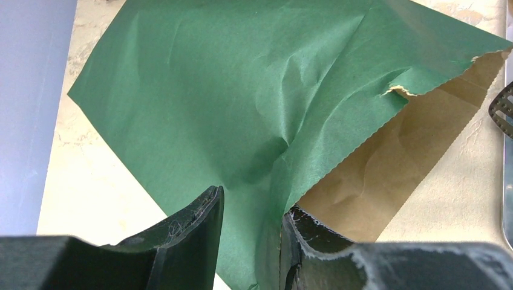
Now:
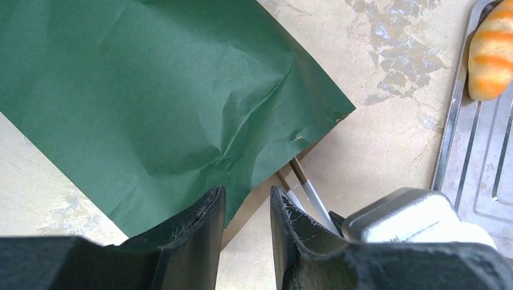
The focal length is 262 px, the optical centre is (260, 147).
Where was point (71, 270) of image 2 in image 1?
on the gripper
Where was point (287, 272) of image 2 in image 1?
on the gripper
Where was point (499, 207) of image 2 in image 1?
out of view
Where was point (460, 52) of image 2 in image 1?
out of view
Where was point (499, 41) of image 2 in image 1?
out of view
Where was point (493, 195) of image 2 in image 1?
out of view
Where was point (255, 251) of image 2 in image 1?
hidden
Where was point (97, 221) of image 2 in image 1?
hidden
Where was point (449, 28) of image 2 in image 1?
out of view
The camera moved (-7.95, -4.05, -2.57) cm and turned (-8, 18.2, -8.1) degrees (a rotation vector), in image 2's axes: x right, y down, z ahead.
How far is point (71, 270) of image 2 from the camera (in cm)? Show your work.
Match in image 1: it moves with the camera, so can't triangulate
Depth ≈ 3.4 cm
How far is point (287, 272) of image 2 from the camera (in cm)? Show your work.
Match in image 1: it moves with the camera, so can't triangulate
Depth ≈ 8.1 cm
